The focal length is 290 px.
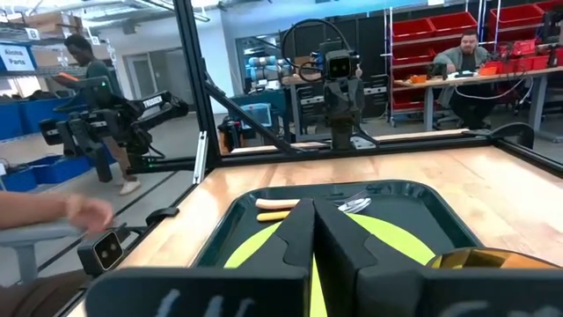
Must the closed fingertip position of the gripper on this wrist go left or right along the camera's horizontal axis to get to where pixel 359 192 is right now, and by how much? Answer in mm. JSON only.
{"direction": "right", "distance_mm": 127}

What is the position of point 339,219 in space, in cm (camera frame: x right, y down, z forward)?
(1.7, 1.8, 8.3)

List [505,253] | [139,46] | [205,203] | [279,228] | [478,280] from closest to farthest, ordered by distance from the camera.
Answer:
[478,280] → [279,228] → [505,253] → [205,203] → [139,46]

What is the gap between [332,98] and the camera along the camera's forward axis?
0.551 meters

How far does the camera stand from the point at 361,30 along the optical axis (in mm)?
3881

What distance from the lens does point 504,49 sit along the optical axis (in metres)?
2.746

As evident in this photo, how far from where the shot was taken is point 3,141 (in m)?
2.504

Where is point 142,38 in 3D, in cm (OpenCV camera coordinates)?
(-225.1, -193.9, 449.9)

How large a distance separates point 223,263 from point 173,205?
258mm

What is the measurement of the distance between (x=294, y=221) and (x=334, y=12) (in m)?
4.803

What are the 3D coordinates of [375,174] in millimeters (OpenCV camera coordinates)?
(197, 32, 604)

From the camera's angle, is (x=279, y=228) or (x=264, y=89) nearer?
(x=279, y=228)

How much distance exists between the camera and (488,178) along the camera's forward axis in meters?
0.515

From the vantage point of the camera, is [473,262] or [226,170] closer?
[473,262]

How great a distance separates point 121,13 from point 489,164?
5363 mm

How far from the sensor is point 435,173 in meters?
0.562

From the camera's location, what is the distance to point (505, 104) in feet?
10.135

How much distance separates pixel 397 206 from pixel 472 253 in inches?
11.74

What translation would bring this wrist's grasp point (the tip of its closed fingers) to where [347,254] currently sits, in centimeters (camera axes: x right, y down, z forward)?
(0.4, 0.3, -4.6)

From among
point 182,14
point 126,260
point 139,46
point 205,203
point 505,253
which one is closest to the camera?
point 505,253

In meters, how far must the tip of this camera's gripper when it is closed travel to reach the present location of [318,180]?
0.508

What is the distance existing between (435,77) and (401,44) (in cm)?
92.5

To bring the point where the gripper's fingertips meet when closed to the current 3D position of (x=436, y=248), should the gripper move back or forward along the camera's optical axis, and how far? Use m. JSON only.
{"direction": "forward", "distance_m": 0.242}

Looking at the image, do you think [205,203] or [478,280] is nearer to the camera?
[478,280]

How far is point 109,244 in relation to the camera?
398 millimetres

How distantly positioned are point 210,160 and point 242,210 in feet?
1.020

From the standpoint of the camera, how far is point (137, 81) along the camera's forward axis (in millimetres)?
4628
